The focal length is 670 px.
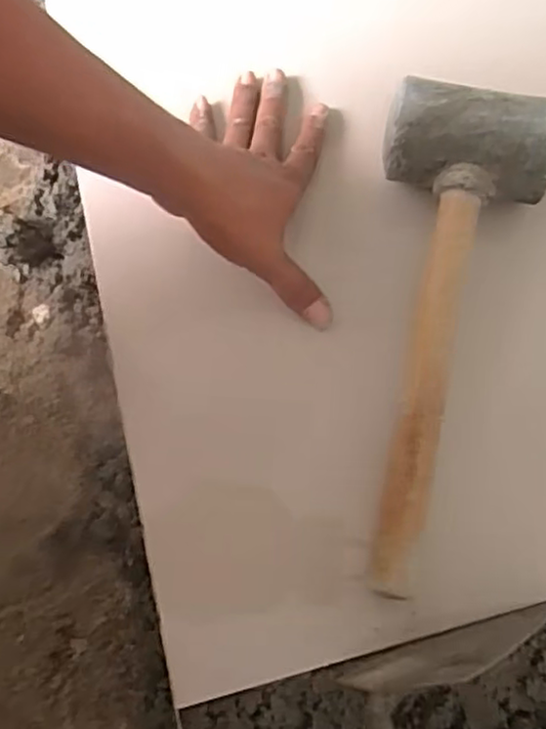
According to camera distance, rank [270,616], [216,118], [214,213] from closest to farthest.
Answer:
[214,213] < [216,118] < [270,616]

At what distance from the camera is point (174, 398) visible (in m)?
0.781

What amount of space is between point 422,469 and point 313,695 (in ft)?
0.459

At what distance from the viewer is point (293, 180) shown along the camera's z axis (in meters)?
0.424

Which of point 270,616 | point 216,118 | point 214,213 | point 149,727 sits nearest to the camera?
point 214,213

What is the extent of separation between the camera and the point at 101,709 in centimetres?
42.8

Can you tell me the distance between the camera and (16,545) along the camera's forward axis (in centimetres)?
45.5

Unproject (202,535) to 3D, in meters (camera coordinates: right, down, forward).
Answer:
(-0.081, 0.198, 0.808)

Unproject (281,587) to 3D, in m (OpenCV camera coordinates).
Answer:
(0.012, 0.258, 0.802)

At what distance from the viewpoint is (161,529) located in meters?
0.806

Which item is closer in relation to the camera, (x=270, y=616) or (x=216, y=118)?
(x=216, y=118)

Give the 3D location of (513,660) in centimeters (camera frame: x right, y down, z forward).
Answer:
(13.3, 16.2, 37.5)

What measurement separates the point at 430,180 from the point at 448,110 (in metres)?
0.046

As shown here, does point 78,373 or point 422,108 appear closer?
point 422,108

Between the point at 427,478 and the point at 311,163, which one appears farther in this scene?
the point at 311,163

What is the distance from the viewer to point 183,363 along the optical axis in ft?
2.503

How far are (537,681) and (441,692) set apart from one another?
0.054m

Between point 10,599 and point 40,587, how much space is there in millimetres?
20

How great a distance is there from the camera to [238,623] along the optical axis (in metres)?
0.793

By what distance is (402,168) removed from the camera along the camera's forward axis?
0.412 m

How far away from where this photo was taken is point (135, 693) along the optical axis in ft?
1.398

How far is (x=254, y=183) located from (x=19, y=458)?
9.82 inches

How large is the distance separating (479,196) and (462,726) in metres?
0.304
